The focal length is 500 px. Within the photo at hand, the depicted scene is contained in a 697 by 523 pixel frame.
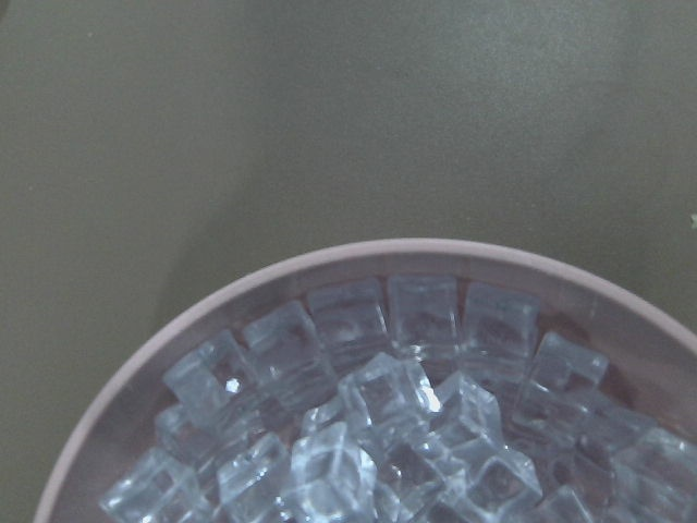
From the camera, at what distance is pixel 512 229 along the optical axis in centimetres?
21.7

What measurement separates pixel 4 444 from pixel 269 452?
0.15m

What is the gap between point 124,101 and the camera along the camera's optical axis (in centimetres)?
23.2

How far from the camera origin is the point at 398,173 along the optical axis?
0.726ft

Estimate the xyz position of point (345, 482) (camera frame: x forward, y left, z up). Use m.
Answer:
(0.159, 0.001, -0.070)

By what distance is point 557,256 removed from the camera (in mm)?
215

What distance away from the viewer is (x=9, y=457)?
0.23 metres

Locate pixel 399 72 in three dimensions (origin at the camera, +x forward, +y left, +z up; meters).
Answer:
(0.223, -0.022, 0.083)

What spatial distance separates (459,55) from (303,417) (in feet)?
0.54

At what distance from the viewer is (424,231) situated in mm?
219

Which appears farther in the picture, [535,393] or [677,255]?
[677,255]

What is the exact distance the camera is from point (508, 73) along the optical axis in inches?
8.64

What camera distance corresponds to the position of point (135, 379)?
0.14 metres

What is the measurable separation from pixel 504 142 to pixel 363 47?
7.5 cm

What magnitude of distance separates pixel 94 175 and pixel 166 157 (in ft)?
0.12

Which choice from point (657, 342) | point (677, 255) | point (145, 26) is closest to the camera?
point (657, 342)

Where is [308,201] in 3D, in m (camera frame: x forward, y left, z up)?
(0.224, 0.018, 0.026)

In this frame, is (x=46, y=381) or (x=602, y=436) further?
(x=46, y=381)

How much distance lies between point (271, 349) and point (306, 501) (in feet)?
0.17

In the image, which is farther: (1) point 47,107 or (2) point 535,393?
(1) point 47,107

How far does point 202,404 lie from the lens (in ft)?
0.49

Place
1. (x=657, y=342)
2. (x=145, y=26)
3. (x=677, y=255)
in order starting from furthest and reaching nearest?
(x=145, y=26) > (x=677, y=255) > (x=657, y=342)

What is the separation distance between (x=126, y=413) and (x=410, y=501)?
93 millimetres
